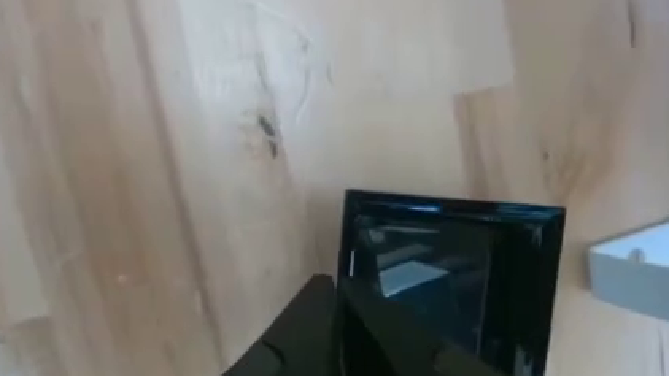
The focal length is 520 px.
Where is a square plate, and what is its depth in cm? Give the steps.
Location: (479, 278)
Edge pixels: (337, 272), (553, 300)
Size in the image = sqrt((553 - 337)^2 + (300 - 272)^2) = 218 px
Physical size ≈ 5.4 cm
Distance = focal length * physical size / size in the image = 520 * 5.4 / 218 = 12.9 cm
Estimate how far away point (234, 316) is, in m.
0.128
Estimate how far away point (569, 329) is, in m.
0.157
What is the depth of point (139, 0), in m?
0.115
